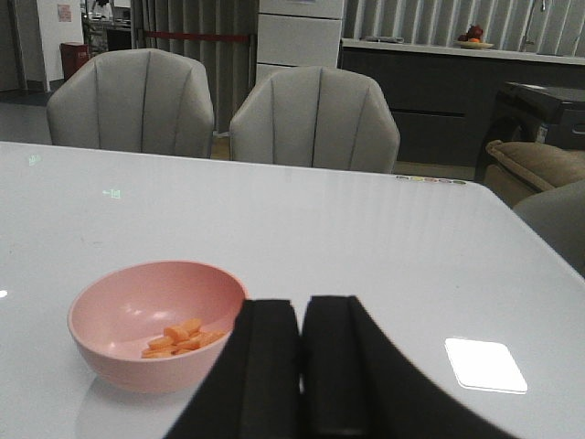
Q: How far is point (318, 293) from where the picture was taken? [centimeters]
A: 49.4 centimetres
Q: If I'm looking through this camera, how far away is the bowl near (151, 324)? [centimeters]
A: 40.5 centimetres
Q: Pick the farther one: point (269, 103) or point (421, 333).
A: point (269, 103)
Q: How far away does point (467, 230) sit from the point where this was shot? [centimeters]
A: 68.6 centimetres
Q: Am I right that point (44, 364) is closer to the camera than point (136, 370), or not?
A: no
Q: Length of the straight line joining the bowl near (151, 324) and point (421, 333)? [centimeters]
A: 25.6 centimetres
